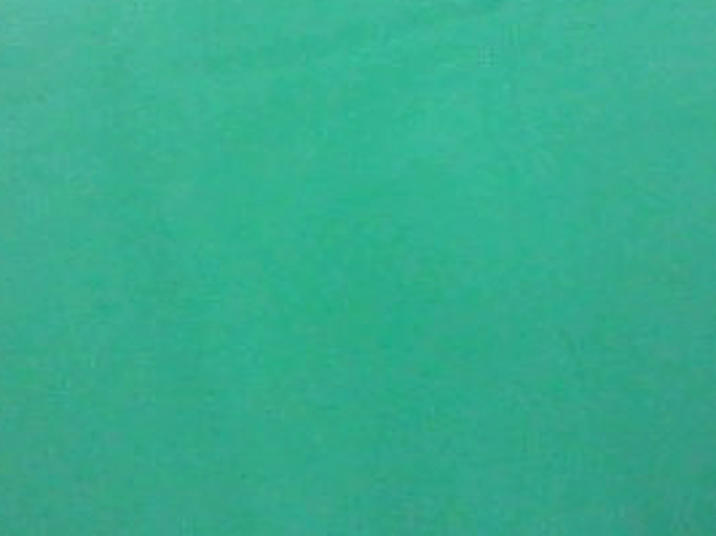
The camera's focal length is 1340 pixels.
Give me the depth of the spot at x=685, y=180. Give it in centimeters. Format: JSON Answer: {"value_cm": 37.5}
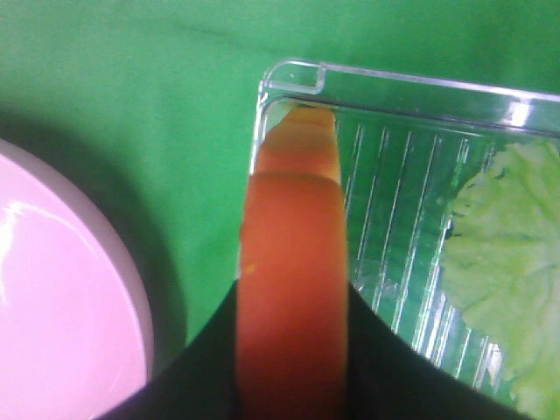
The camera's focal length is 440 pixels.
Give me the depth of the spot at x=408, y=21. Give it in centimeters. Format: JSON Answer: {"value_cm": 18.1}
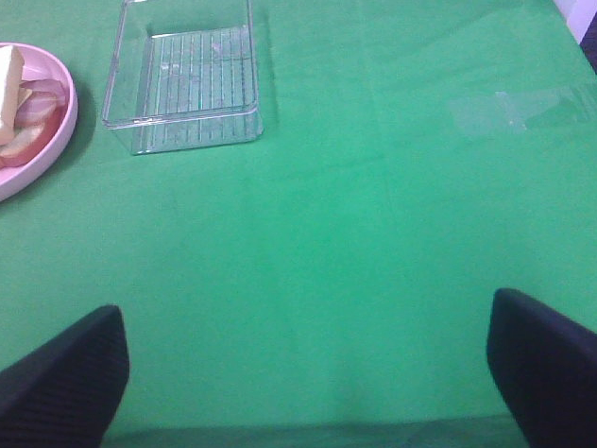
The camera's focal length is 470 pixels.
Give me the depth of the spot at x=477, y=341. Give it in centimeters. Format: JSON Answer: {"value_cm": 31.9}
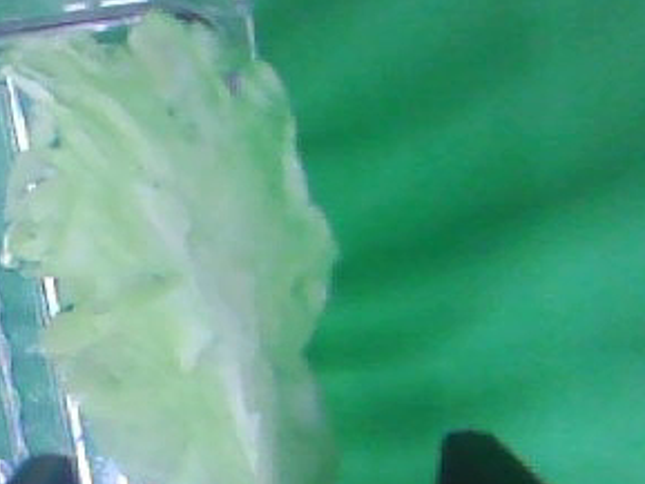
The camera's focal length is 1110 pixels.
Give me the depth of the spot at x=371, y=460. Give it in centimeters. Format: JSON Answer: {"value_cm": 20.3}
